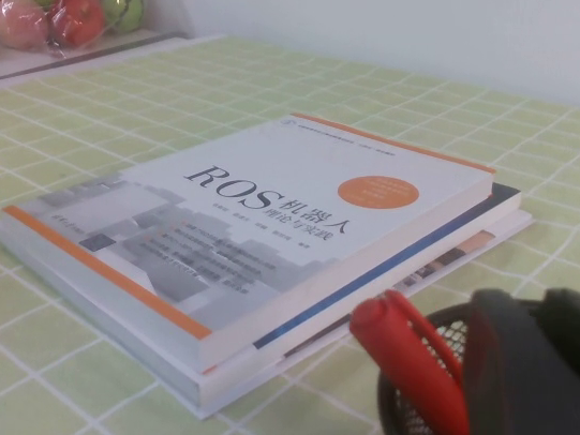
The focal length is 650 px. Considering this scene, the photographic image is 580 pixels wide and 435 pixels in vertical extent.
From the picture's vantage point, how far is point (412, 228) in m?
0.39

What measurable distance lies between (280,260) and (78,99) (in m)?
0.44

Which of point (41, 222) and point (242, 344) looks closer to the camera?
point (242, 344)

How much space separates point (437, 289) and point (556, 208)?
0.15 meters

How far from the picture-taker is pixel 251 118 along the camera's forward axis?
647mm

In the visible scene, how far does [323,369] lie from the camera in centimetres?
31.8

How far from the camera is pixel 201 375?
0.29 metres

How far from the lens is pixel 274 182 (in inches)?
16.86

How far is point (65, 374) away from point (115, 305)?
0.04 m

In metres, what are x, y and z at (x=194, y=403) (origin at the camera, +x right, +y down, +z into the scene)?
(-0.043, 0.084, 0.290)

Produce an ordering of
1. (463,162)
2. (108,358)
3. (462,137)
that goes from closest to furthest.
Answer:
(108,358)
(463,162)
(462,137)

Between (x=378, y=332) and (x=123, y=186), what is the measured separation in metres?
0.30

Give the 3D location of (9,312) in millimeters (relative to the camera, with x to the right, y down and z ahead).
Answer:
(-155, 52, 355)

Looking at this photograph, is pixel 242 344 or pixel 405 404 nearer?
pixel 405 404

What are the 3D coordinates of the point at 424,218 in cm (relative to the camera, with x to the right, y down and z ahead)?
(8.1, 0.0, 39.3)

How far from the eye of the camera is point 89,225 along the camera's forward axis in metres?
0.37

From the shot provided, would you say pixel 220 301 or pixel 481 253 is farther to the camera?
pixel 481 253

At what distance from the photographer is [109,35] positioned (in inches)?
39.65

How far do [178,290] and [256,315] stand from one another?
0.04 metres

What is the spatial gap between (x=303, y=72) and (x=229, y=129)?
0.22m

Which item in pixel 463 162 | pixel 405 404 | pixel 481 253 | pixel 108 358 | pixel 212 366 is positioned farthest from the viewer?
pixel 463 162

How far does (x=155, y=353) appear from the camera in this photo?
30.2cm

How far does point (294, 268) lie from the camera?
334 millimetres
